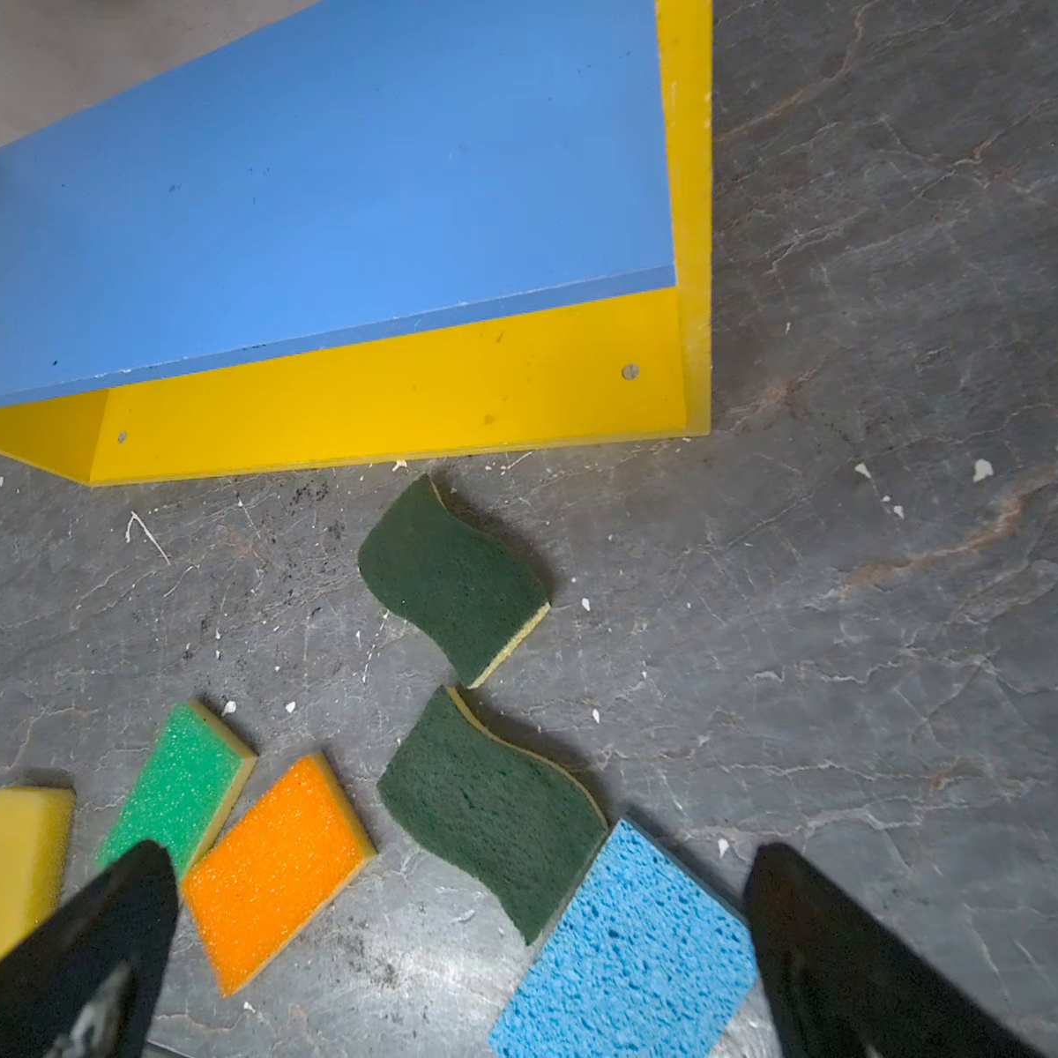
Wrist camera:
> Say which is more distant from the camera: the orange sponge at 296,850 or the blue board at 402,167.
orange sponge
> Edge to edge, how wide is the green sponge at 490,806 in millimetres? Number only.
68
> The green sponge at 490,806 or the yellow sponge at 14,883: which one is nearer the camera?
green sponge
